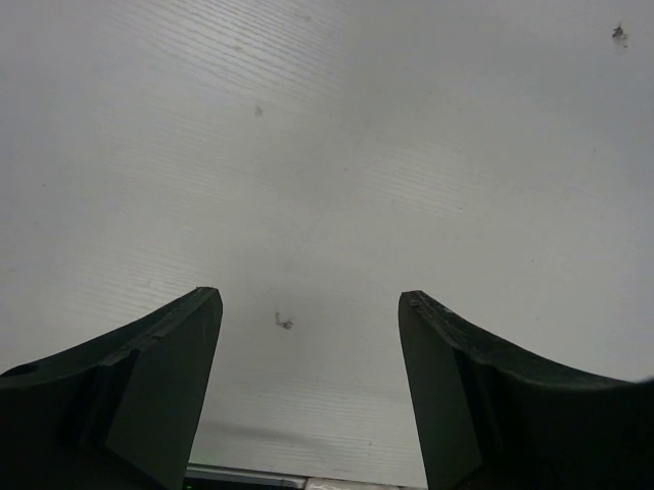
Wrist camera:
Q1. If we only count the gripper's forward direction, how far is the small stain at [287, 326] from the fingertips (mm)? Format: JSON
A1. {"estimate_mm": 75}

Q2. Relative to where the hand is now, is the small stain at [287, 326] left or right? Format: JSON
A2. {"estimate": "left"}

